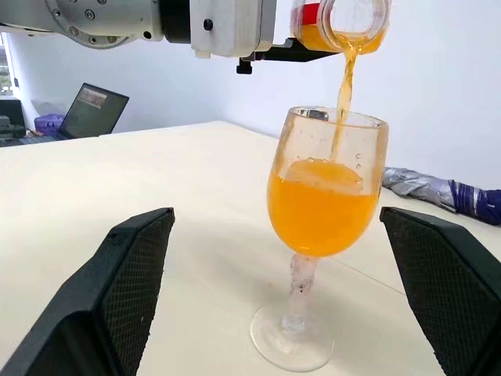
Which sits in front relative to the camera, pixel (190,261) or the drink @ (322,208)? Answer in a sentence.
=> Of the two, pixel (190,261) and the drink @ (322,208), the one nearest the camera is the drink @ (322,208).
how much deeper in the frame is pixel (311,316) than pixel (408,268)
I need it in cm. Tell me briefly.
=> Depth-wise, pixel (311,316) exceeds pixel (408,268) by 16.9 centimeters.
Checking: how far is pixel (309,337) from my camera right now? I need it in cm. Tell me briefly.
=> The camera is separated from pixel (309,337) by 23.7 centimeters.
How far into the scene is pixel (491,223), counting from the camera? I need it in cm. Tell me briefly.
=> Looking through the camera, pixel (491,223) is about 47.0 centimeters away.
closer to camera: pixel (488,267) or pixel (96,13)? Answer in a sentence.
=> Between pixel (488,267) and pixel (96,13), the one that comes first in depth is pixel (488,267).
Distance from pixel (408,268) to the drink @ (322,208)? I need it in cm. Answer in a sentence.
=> The straight-line distance between the drink @ (322,208) and pixel (408,268) is 9.3 centimeters.
